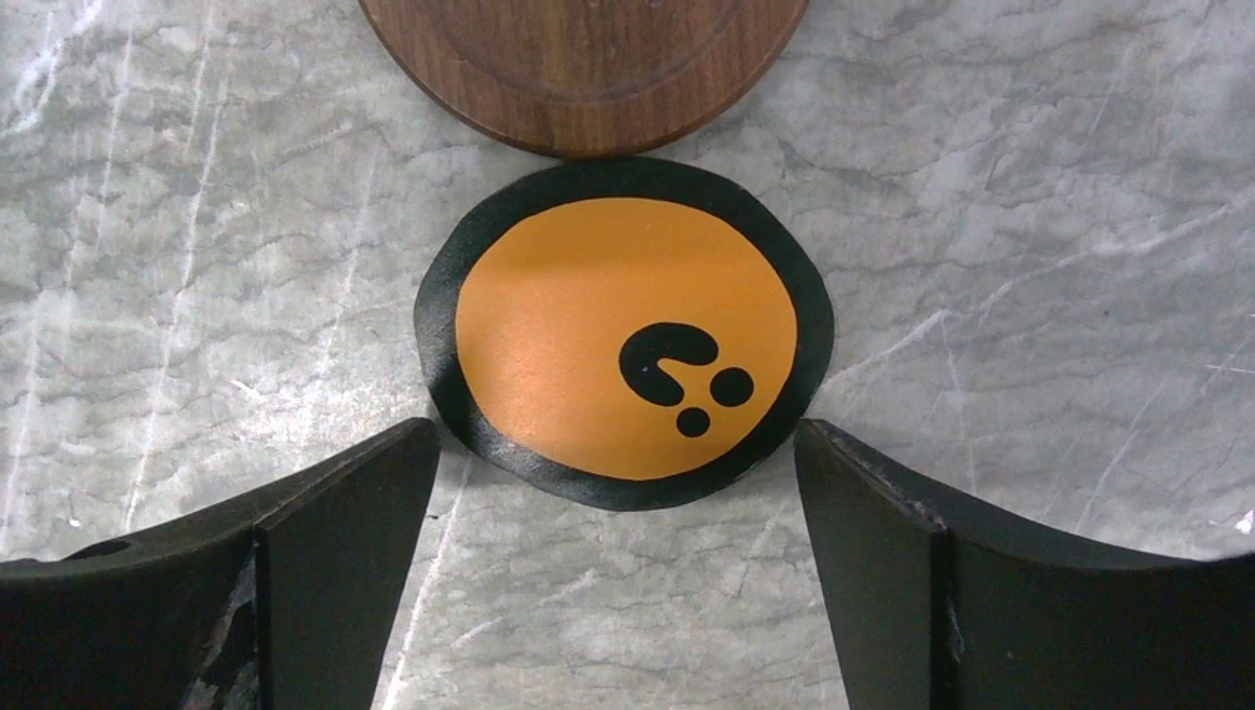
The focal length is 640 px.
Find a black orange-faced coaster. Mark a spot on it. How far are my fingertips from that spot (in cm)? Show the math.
Where the fingertips would meet: pixel (614, 432), depth ≈ 14.9 cm
Black orange-faced coaster: pixel (625, 324), depth ≈ 14.1 cm
Ahead = object depth - fingertip depth = 14.1 - 14.9 = -0.8 cm
Right of the fingertips ≈ 0.3 cm
Down from the fingertips ≈ -2.5 cm
Distance = sqrt(ahead^2 + right^2 + down^2) = sqrt((-0.8)^2 + 0.3^2 + (-2.5)^2) = 2.6 cm
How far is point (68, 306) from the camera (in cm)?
14.5
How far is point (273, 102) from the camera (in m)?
0.130
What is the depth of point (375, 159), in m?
0.133
